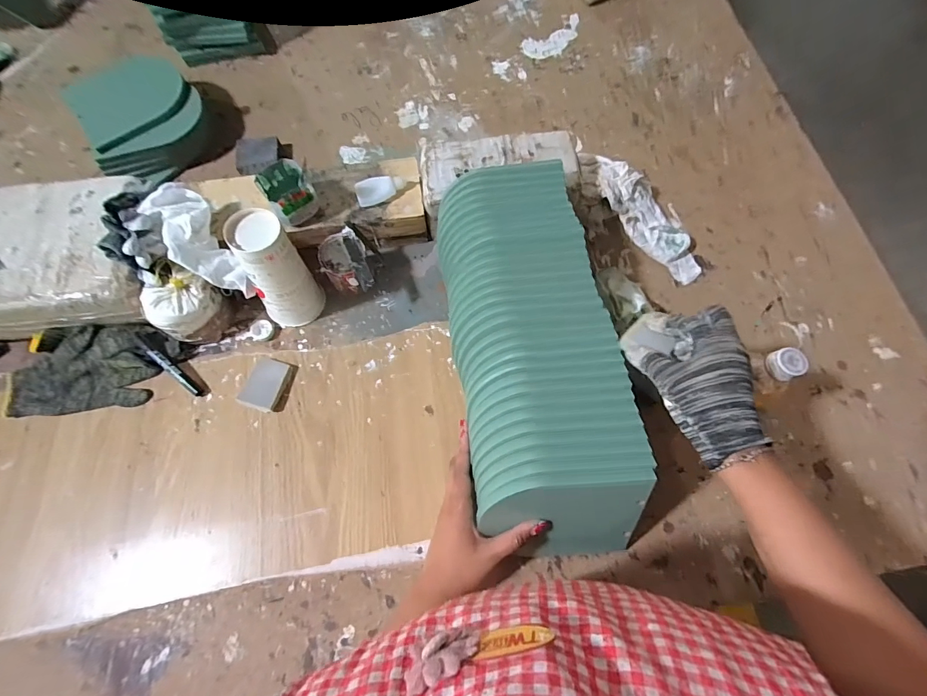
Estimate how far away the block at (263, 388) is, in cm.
56.2
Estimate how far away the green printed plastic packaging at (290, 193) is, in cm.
56.8
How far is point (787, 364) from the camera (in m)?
0.405
